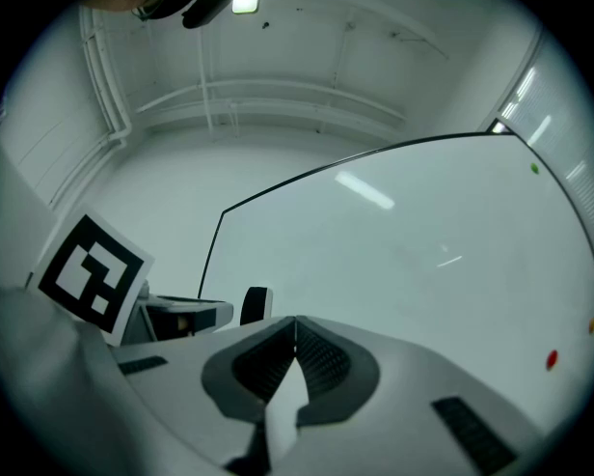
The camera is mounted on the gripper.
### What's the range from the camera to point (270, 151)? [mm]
1517 millimeters

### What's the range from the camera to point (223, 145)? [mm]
1440 millimeters

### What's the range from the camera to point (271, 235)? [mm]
387 millimeters

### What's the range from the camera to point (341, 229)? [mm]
293 millimeters

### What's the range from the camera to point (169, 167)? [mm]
1184 millimeters

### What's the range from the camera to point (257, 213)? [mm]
464 millimeters

